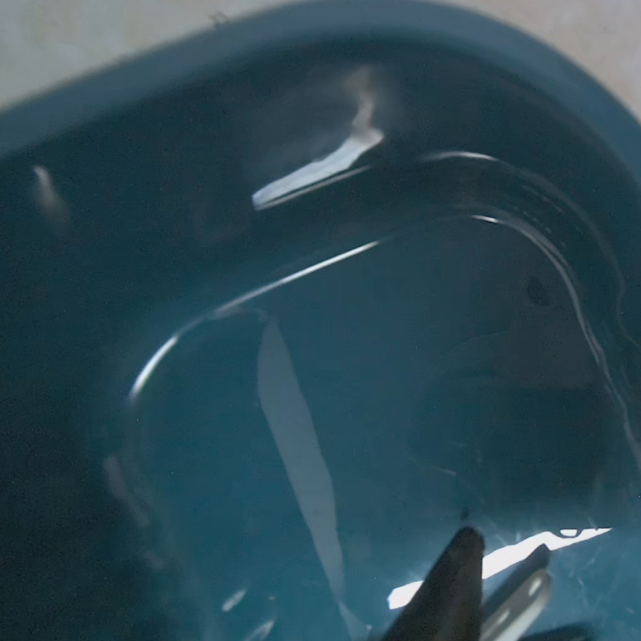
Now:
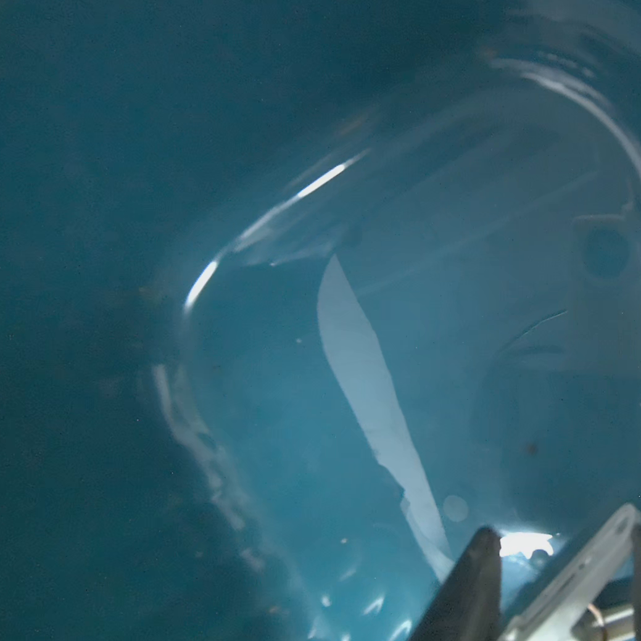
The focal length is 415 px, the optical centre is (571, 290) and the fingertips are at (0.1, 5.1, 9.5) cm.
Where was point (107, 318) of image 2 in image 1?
[65, 387]
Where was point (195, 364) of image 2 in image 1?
[141, 429]
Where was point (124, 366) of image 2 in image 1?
[72, 439]
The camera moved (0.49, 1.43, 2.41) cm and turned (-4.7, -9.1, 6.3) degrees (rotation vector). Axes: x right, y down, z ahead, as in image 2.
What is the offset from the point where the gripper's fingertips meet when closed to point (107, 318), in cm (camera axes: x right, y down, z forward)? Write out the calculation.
In image 1: (65, 387)
Lens distortion: small
With the camera's turn undone = (65, 387) rotated by (4.7, 9.1, -6.3) degrees = (219, 382)
Parallax in x = 219 - 107 = 112 px
Pixels from centre = 219 - 571 = -352 px
Depth = (focal length * move right - pixels from centre * move ahead) / parallax = (415 * 0.49 - (-352) * 2.41) / 112 = (203.35 - (-848.32)) / 112 = 1051.67 / 112 = 9.4 cm
Right of the camera = (x - centre x) * depth / focal length = (107 - 571) * 9.4 / 415 = -10.5 cm
Down from the camera = (y - centre y) * depth / focal length = (318 - 290) * 9.4 / 415 = 0.6 cm
From the fingertips = (right, down, depth) - fingertips = (-10.5, 0.6, 9.4) - (0.1, 5.1, 9.5) = (-10.6, -4.5, -0.1) cm
If I closed now, would that point be between the fingertips? no
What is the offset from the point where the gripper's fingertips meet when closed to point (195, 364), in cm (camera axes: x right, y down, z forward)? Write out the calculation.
In image 1: (141, 429)
Lens distortion: small
With the camera's turn undone = (141, 429) rotated by (4.7, 9.1, -6.3) degrees = (280, 413)
Parallax in x = 280 - 195 = 85 px
Pixels from centre = 280 - 571 = -291 px
Depth = (focal length * move right - pixels from centre * move ahead) / parallax = (415 * 0.49 - (-291) * 2.41) / 85 = (203.35 - (-701.31)) / 85 = 904.66 / 85 = 10.6 cm
Right of the camera = (x - centre x) * depth / focal length = (195 - 571) * 10.6 / 415 = -9.6 cm
Down from the camera = (y - centre y) * depth / focal length = (364 - 290) * 10.6 / 415 = 1.9 cm
From the fingertips = (right, down, depth) - fingertips = (-9.6, 1.9, 10.6) - (0.1, 5.1, 9.5) = (-9.7, -3.2, 1.1) cm
If I closed now, would that point be between the fingertips? no
